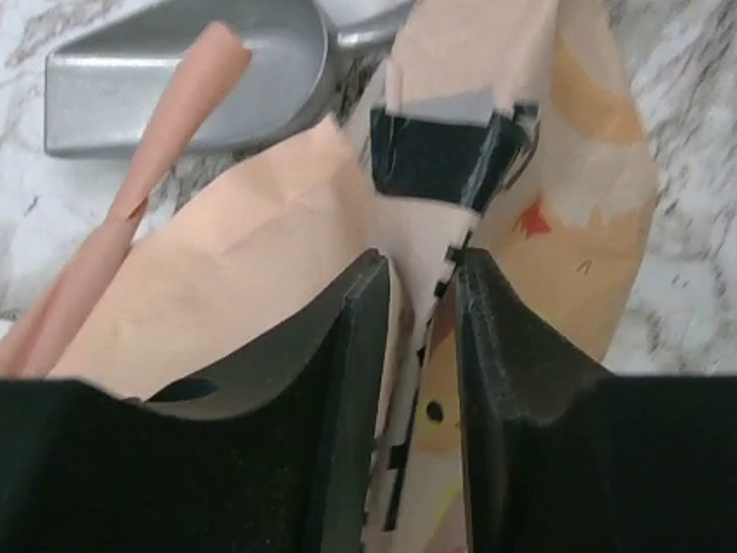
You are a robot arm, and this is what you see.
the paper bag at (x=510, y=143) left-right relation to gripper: right
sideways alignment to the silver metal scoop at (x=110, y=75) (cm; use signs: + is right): -15.3
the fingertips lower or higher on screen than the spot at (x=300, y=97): lower
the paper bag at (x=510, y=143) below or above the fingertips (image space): above
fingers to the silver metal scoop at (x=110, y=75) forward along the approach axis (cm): 16.0
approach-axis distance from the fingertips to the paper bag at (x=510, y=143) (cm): 0.9
